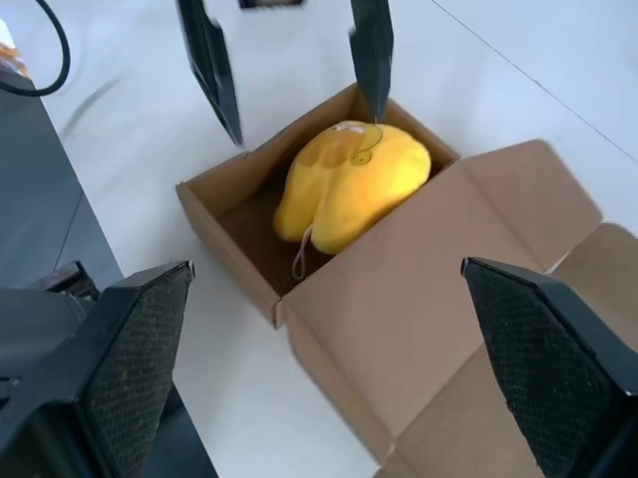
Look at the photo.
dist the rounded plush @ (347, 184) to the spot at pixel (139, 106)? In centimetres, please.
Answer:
20.8
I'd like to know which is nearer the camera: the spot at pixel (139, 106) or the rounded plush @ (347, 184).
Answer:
rounded plush @ (347, 184)
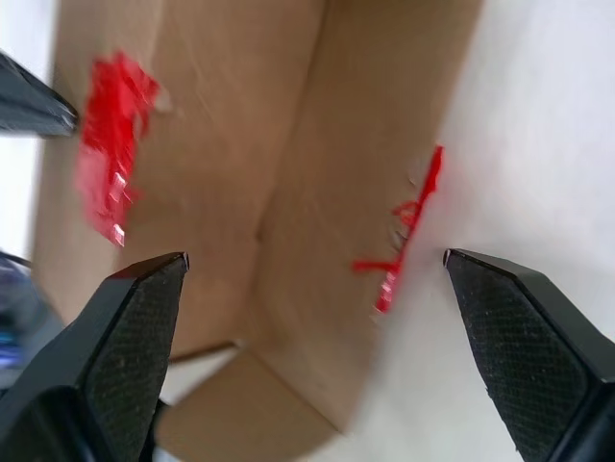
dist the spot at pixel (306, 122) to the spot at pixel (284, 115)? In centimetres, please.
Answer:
0.7
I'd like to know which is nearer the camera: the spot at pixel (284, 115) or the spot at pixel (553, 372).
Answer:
spot at pixel (553, 372)
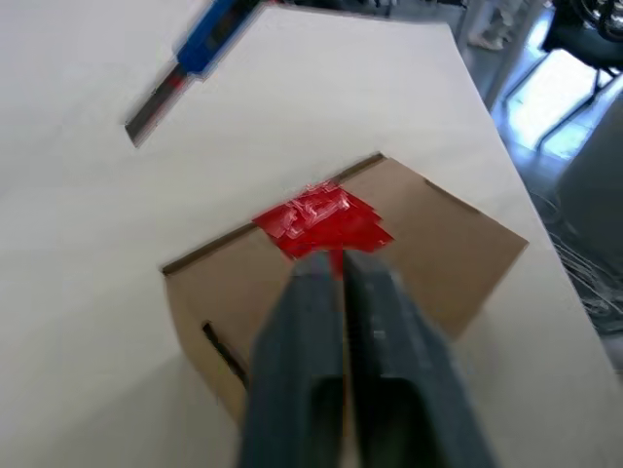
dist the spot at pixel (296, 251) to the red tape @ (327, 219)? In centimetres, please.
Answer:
2.5
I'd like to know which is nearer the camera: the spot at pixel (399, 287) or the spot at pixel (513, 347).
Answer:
spot at pixel (399, 287)
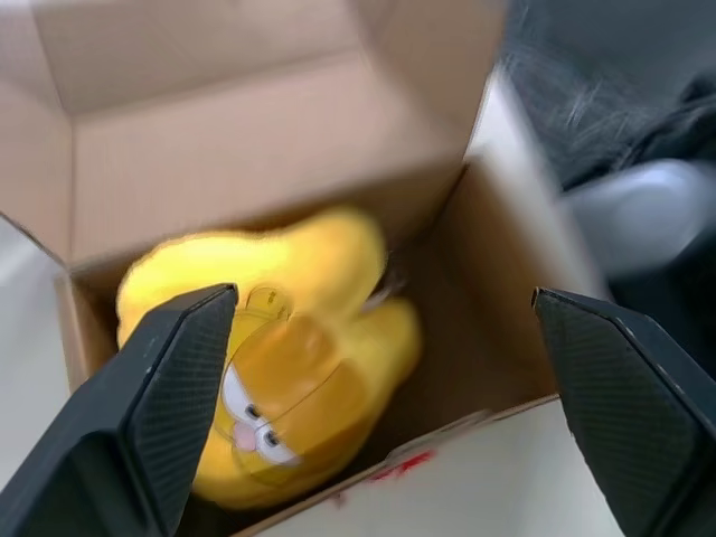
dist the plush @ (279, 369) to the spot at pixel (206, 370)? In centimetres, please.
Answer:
6.7
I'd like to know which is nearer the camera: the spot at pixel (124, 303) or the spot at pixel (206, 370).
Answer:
spot at pixel (206, 370)
